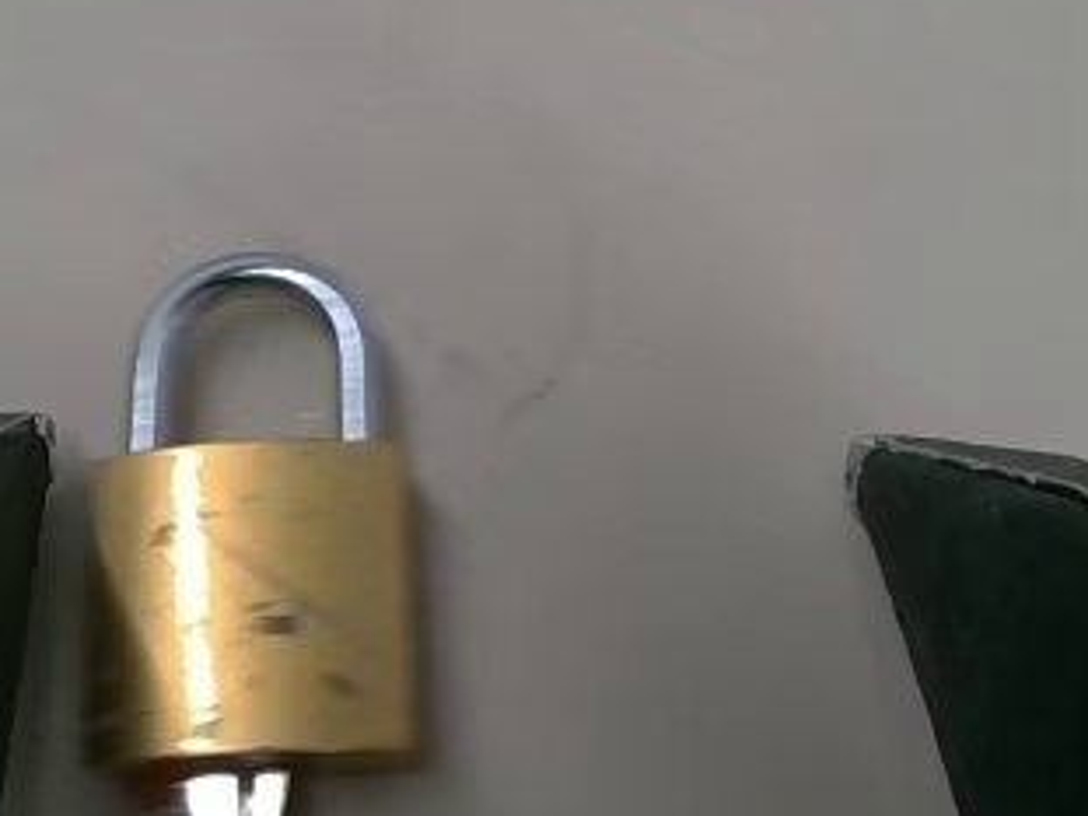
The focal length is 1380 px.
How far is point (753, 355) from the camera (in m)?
0.110
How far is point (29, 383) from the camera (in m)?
0.108
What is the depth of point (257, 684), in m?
0.090
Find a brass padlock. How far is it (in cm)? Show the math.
Position in the image: (250, 555)
Edge pixels: (96, 523), (407, 508)
Size in pixels = sqrt((407 - 96)^2 + (523 - 508)^2) = 311 px
Real size: about 2.2 cm
Depth = focal length * real size / size in pixels = 1380 * 2.2 / 311 = 9.8 cm
